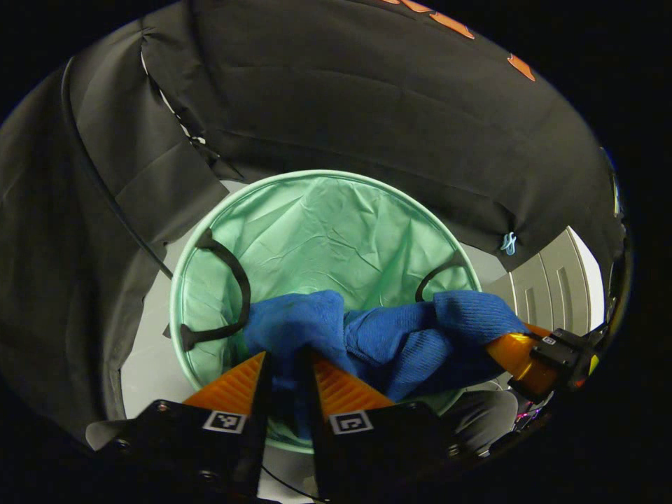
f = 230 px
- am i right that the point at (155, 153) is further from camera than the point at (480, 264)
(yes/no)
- no
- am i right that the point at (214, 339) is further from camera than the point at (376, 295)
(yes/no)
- no
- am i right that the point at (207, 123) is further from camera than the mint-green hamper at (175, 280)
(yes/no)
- yes
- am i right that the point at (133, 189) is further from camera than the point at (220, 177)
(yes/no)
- no
